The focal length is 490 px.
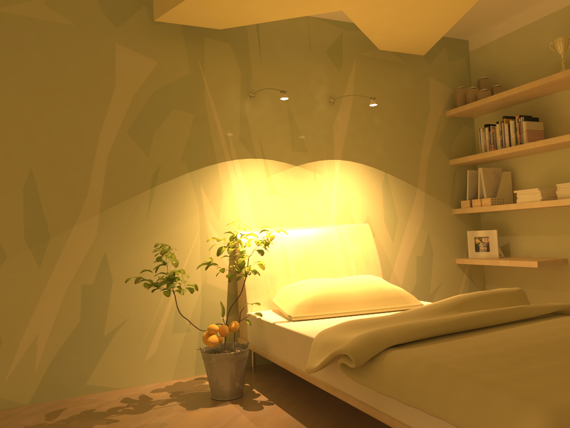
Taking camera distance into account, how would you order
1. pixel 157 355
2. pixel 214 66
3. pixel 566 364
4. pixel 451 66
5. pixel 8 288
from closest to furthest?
pixel 566 364, pixel 8 288, pixel 157 355, pixel 214 66, pixel 451 66

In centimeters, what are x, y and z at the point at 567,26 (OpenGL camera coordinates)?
(193, 128, -338)

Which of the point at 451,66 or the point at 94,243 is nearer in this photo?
the point at 94,243

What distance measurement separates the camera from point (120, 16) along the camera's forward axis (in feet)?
9.84

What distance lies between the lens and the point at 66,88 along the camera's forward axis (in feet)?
9.34

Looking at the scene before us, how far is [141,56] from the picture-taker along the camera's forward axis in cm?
304

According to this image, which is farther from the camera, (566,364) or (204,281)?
(204,281)

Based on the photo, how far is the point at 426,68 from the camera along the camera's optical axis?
13.0ft

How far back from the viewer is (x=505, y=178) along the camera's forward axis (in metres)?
3.76

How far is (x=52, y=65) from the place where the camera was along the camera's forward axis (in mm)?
2825

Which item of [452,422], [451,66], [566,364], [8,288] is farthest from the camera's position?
[451,66]

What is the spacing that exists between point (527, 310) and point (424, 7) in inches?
72.9

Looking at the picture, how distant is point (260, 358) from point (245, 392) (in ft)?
1.84

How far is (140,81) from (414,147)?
2111mm

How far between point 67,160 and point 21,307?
2.78ft

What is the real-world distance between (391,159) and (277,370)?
1781 millimetres

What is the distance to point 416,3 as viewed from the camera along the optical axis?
289 centimetres

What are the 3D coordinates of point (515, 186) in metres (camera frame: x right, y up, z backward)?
(1.78, 0.21, -3.80)

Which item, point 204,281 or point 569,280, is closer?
point 204,281

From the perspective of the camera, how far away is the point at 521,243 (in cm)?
377

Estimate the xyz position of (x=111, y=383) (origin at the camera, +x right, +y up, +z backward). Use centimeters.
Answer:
(-101, -98, -286)

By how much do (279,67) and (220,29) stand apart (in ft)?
1.67

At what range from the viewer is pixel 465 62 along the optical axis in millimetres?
4154
